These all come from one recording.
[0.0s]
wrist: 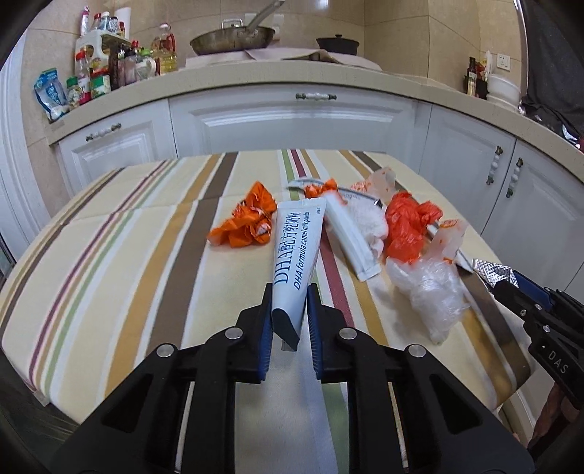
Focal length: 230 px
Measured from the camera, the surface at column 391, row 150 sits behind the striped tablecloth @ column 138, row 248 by 20.1 in.
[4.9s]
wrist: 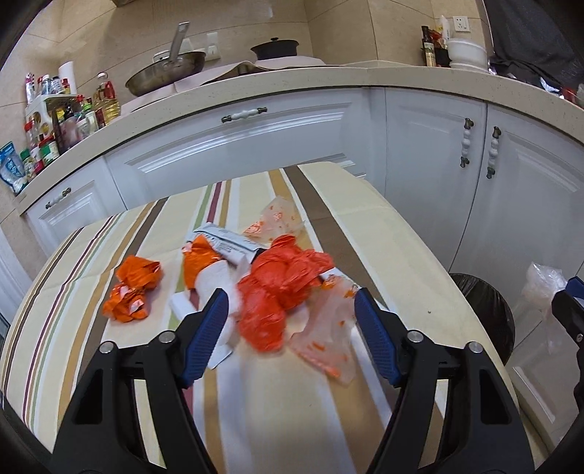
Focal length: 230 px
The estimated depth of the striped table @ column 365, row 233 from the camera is 9.5 in.
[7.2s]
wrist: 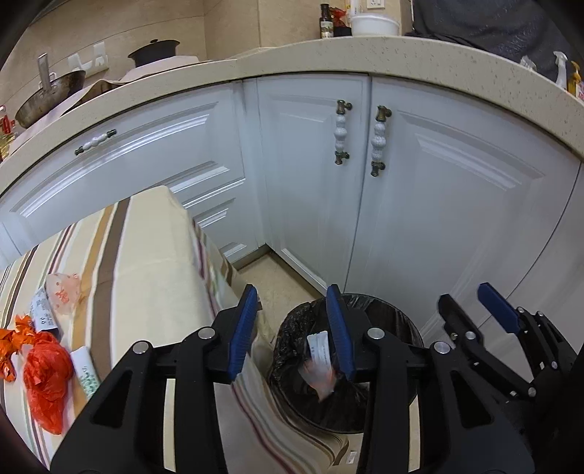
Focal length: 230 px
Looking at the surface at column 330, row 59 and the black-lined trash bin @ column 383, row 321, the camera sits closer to the surface at column 330, row 59.
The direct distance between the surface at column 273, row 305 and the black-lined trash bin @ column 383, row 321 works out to 19.5 in.
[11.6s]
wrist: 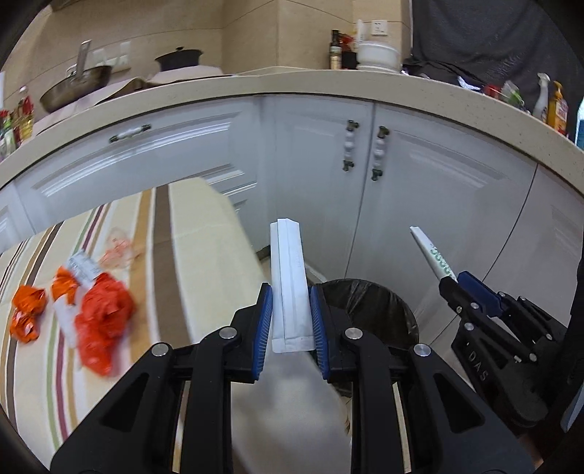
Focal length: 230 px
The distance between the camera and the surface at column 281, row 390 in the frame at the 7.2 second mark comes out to 11.8 in.
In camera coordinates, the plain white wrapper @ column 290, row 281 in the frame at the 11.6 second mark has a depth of 5.1 in.
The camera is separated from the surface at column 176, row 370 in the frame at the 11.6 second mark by 2.4 in.
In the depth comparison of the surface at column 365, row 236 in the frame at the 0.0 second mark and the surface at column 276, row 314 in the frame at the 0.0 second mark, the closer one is the surface at column 276, row 314 in the frame at the 0.0 second mark.
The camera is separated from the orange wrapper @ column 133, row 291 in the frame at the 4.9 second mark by 6.9 in.
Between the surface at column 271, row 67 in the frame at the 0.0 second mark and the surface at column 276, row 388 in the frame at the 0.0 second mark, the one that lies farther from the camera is the surface at column 271, row 67 in the frame at the 0.0 second mark.
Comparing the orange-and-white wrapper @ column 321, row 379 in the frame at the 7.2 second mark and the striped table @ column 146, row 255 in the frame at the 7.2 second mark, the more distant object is the orange-and-white wrapper.
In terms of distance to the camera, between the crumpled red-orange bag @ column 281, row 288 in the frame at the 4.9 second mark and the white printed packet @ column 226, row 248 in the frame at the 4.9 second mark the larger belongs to the white printed packet.
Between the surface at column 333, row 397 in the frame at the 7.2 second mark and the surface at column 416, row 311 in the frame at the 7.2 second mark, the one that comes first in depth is the surface at column 333, row 397 in the frame at the 7.2 second mark.
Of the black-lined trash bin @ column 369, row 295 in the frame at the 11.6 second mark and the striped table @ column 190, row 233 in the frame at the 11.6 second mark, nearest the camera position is the striped table.
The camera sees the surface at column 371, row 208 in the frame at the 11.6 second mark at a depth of 20.0 in.
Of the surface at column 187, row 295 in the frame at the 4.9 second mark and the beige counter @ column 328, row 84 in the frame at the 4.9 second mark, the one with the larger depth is the beige counter @ column 328, row 84 in the frame at the 4.9 second mark.
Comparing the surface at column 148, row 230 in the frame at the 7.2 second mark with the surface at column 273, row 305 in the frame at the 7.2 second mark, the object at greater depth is the surface at column 273, row 305 in the frame at the 7.2 second mark.
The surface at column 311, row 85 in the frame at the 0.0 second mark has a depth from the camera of 20.2 in.
